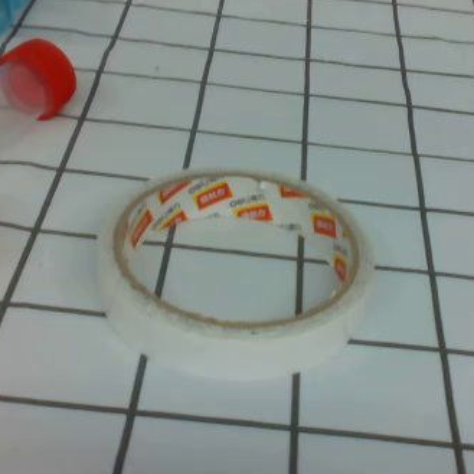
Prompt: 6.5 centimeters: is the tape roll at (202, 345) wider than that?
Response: yes

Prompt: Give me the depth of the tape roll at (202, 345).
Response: 10.8 inches

